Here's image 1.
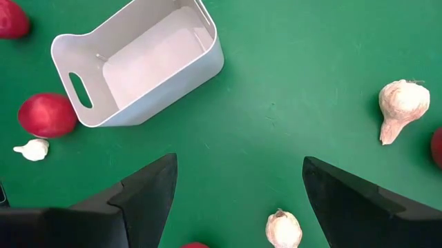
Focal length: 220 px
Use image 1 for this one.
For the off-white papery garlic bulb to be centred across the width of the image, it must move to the right.
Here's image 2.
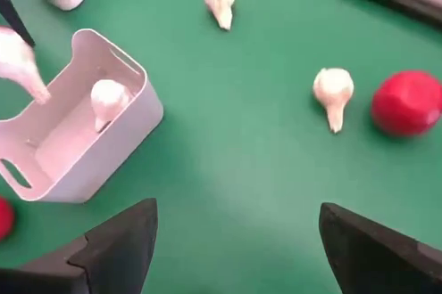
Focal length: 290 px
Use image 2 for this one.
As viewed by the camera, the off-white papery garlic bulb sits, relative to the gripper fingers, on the left.
